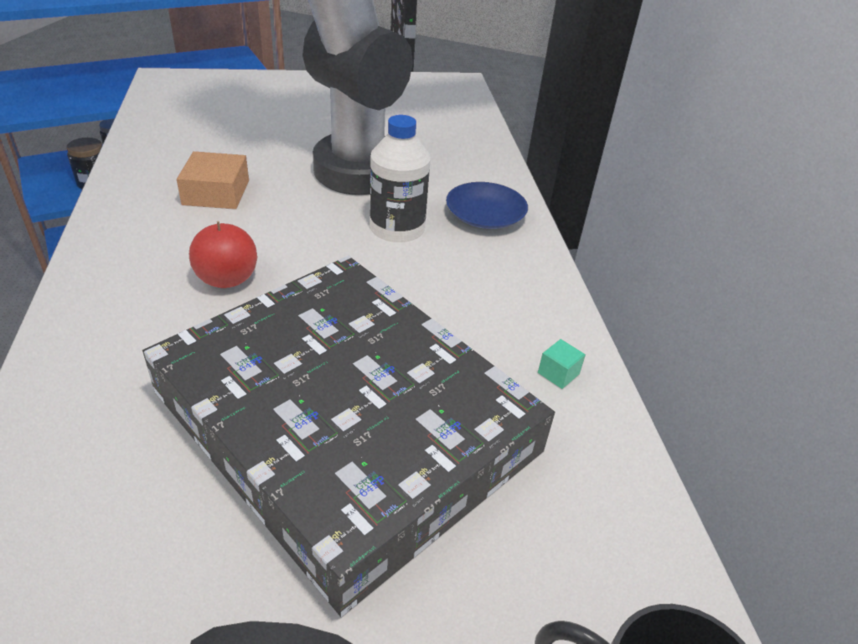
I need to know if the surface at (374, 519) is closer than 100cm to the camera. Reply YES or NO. YES
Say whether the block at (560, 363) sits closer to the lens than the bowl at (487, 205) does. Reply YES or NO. YES
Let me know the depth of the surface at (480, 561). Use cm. 48.6
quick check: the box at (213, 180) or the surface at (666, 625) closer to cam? surface at (666, 625)
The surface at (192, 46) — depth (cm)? 222.6
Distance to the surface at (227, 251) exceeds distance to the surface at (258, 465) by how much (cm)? 18.2
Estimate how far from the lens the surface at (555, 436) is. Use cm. 57.7
